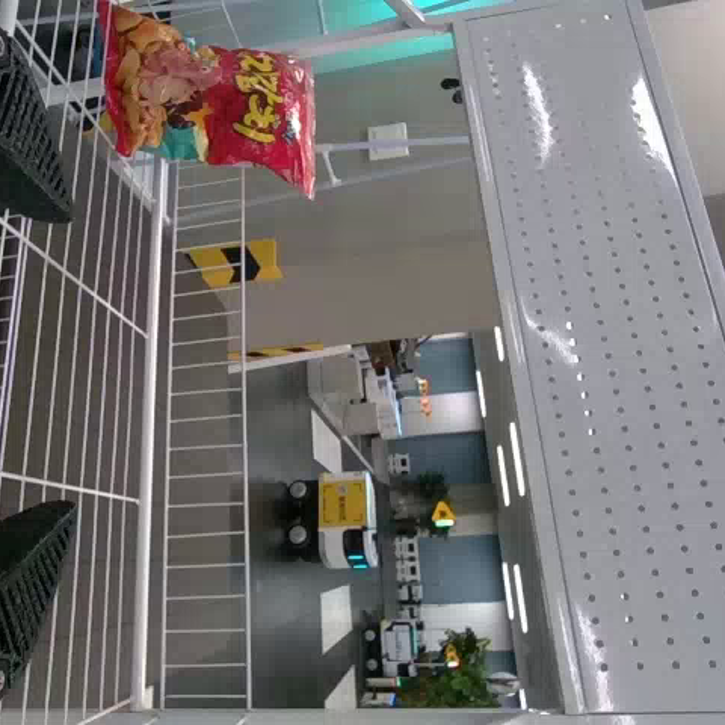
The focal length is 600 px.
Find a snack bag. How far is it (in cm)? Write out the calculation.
Location: (219, 106)
Edge pixels: (104, 75), (313, 122)
Span in the image = sqrt((313 - 104)**2 + (122 - 75)**2) = 214 px
Actual span ~ 21.6 cm
Distance = focal length * actual span / span in the image = 600 * 21.6 / 214 = 60.6 cm
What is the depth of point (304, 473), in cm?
580.8
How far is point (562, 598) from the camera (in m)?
0.46
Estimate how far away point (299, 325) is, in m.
2.26
